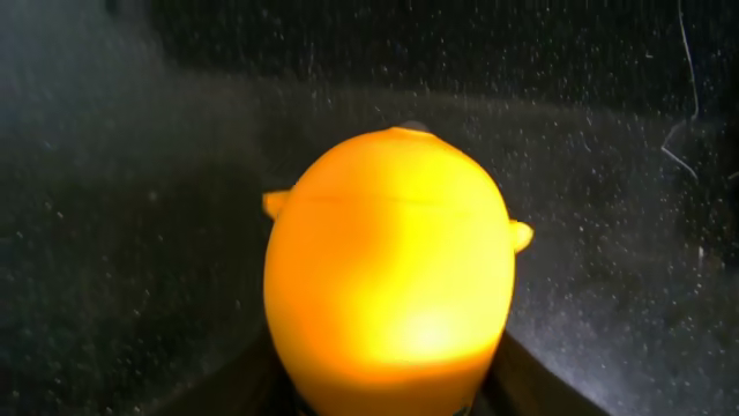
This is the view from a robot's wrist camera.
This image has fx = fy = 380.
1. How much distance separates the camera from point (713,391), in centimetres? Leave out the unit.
18.3
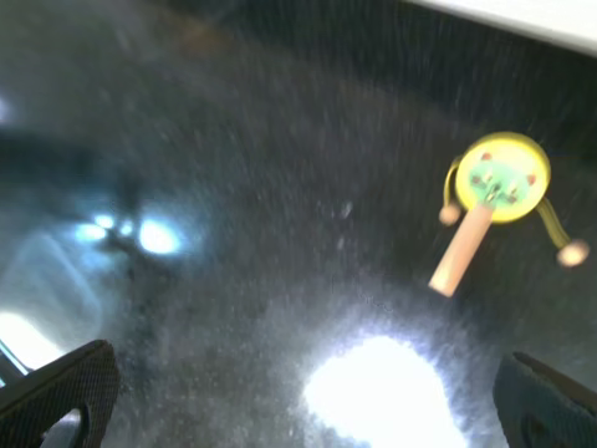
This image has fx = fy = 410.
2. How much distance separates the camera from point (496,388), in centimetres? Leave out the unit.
9.7
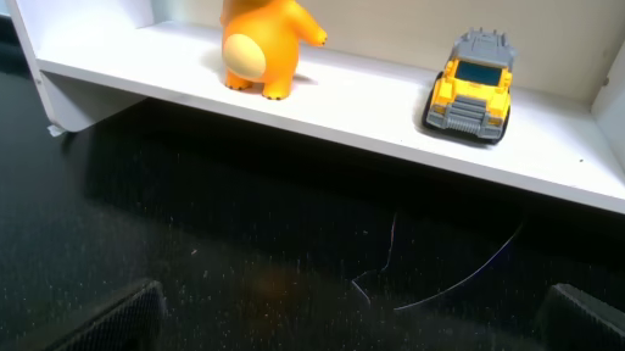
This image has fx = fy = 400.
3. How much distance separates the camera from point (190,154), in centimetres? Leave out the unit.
43.9
